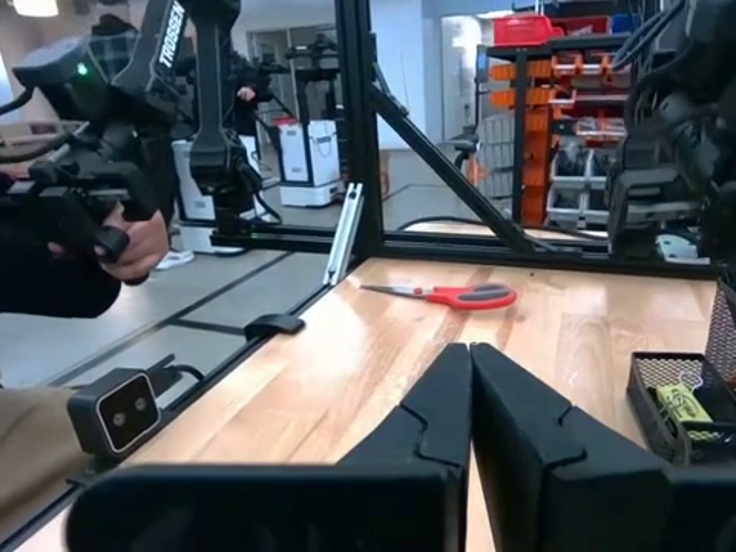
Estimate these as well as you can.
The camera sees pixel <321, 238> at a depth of 0.77 m.
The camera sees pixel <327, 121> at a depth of 3.76 m.
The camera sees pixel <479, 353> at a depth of 0.10 m.
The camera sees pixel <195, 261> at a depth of 3.63 m.
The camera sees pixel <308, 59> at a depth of 3.66 m.
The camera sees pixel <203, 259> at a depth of 3.65 m.
